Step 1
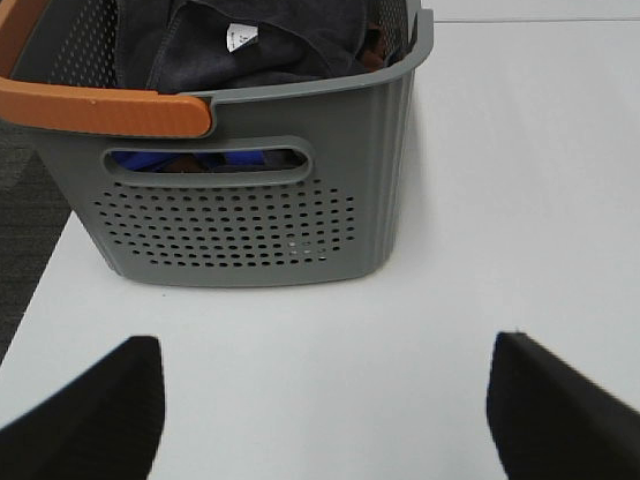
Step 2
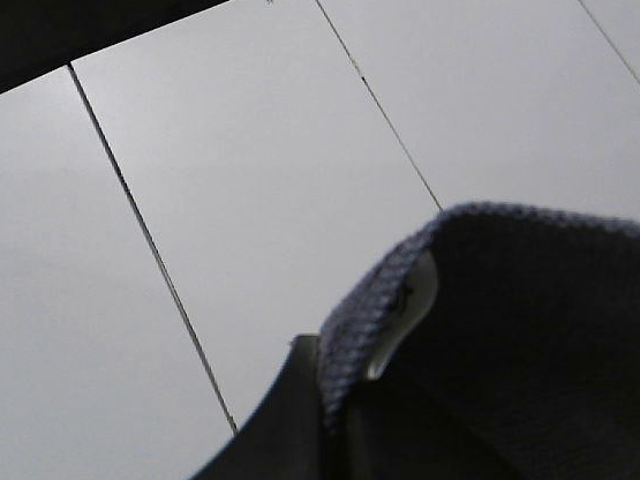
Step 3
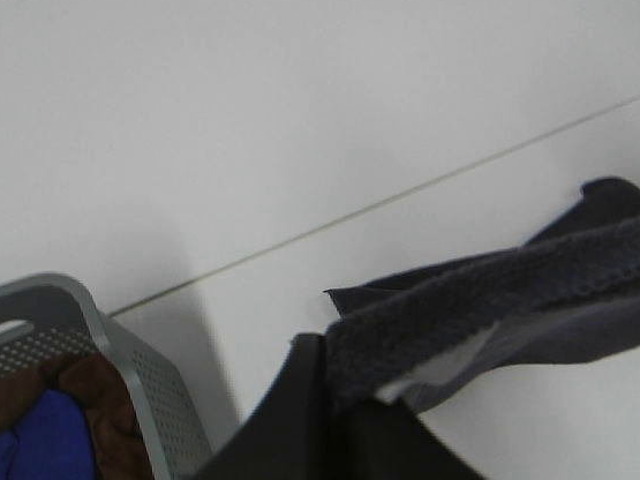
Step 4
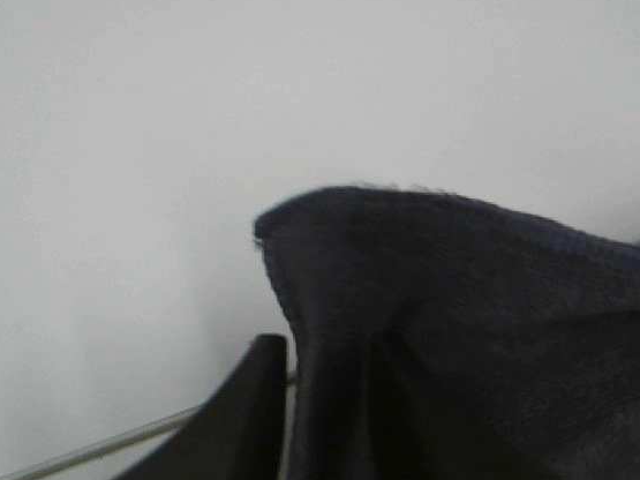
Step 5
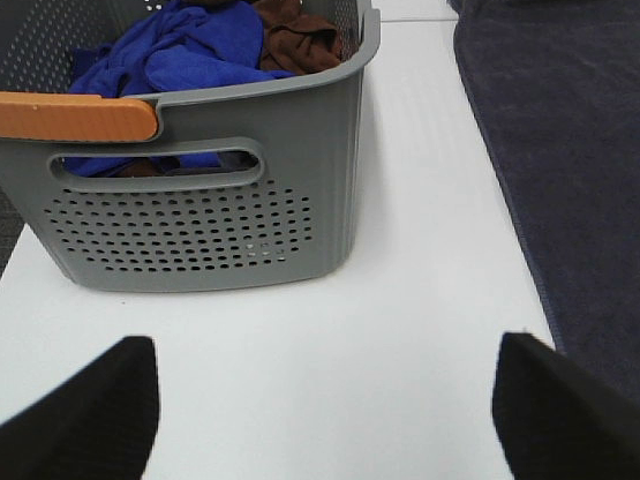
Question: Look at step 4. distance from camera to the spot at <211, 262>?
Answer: 20.2 cm

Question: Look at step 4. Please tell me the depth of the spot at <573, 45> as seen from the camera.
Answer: 26.2 cm

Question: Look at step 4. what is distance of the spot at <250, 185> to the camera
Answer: 22.0 cm

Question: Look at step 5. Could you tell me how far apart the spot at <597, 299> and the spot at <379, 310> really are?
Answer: 16.1 cm

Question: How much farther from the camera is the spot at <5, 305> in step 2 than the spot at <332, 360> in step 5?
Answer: 24.1 cm

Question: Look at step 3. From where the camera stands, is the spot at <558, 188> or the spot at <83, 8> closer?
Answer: the spot at <558, 188>

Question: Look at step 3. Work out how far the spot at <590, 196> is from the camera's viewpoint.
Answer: 56.2 cm

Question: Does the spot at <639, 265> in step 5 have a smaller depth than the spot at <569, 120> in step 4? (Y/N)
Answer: N

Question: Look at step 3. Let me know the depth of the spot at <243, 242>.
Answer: 61.2 cm

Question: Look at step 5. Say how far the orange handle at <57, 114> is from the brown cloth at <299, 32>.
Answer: 34.1 cm

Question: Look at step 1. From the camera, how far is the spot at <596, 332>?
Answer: 40.4 cm

